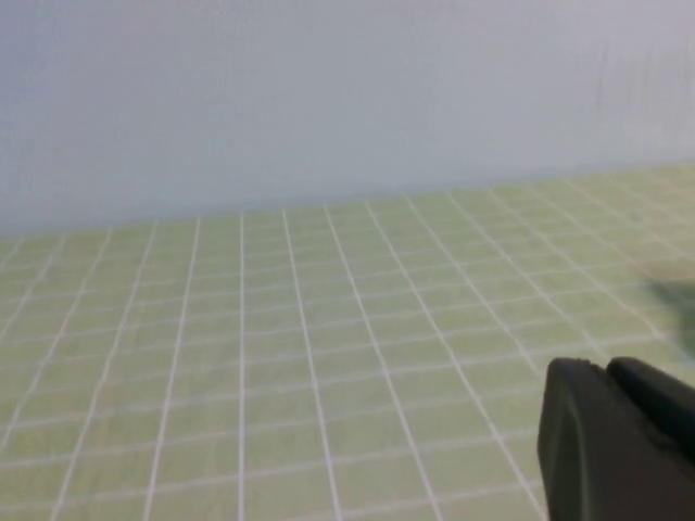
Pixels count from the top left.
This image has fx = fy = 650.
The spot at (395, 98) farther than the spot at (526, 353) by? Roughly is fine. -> Looks like 0.25 m.
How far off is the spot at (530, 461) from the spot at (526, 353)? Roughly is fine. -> I'd say 0.10 m.
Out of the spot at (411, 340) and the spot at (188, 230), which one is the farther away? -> My answer is the spot at (188, 230).
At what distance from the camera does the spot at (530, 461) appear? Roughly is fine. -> 0.37 m, roughly.
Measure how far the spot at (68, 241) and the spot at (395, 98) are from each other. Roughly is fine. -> Looks like 0.39 m.
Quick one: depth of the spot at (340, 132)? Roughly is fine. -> 0.72 m.
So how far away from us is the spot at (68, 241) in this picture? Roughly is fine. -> The camera is 0.72 m from the spot at (68, 241).
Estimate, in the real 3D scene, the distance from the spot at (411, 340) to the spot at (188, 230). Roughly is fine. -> I'd say 0.34 m.
